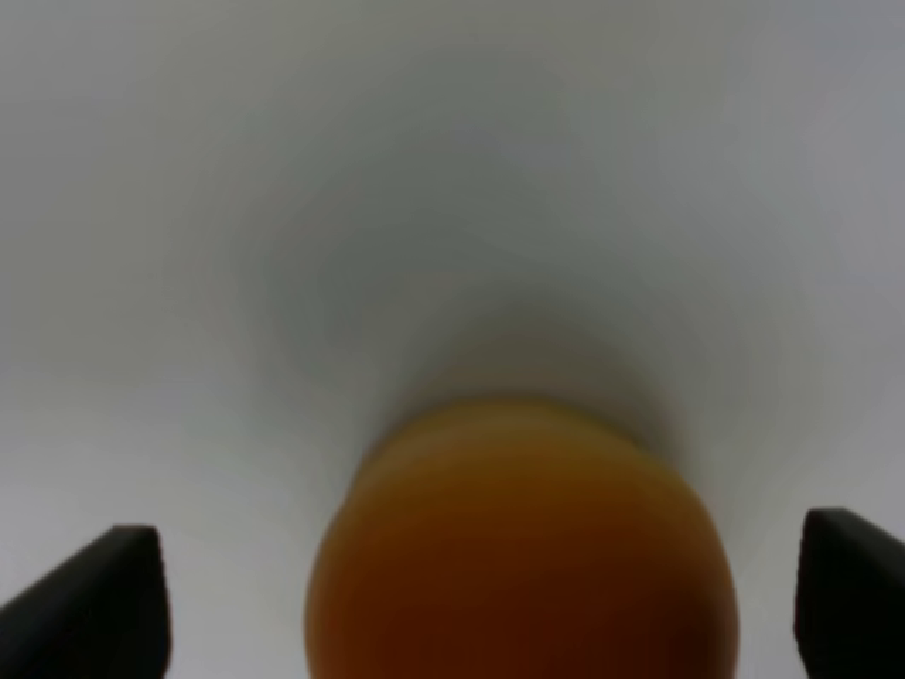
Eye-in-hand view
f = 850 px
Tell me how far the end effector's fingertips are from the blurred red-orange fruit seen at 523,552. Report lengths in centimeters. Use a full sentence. The gap from the gripper tips to the blurred red-orange fruit seen at 523,552 is around 0.7 cm.
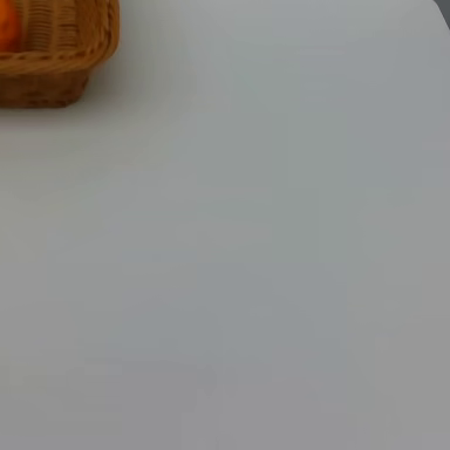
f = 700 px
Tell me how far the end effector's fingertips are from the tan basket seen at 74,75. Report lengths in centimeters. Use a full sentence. The gap from the gripper tips to the tan basket seen at 74,75 is around 39.8 cm.
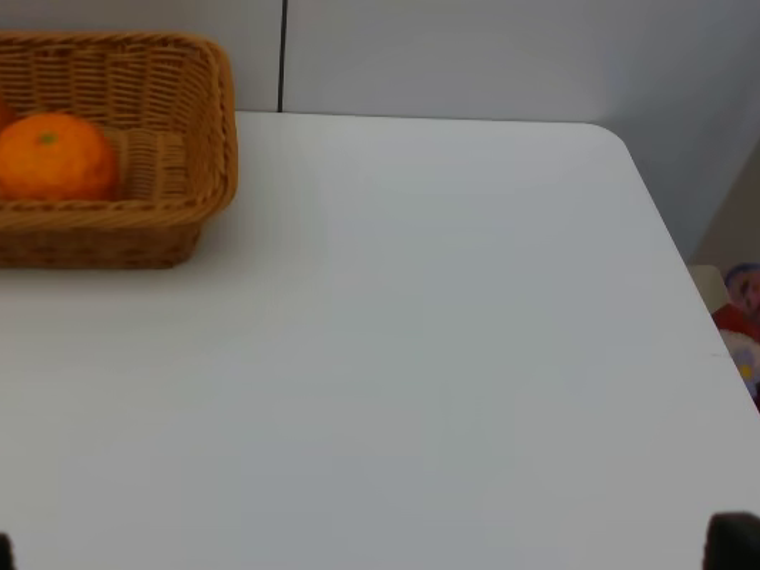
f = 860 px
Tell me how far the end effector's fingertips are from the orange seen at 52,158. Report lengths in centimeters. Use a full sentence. The gap from the gripper tips to the orange seen at 52,158 is around 43.8 cm.
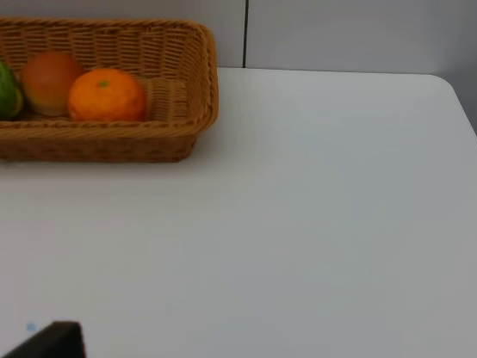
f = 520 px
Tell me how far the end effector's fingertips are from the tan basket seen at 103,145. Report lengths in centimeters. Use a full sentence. The gap from the gripper tips to the tan basket seen at 103,145 is around 42.2 cm.
